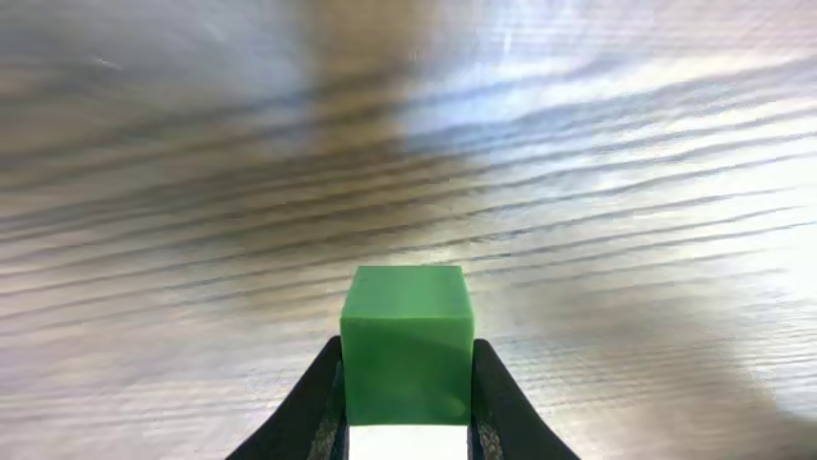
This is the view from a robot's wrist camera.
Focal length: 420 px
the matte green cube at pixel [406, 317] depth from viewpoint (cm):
8.0
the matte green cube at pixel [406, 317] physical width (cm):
2.5
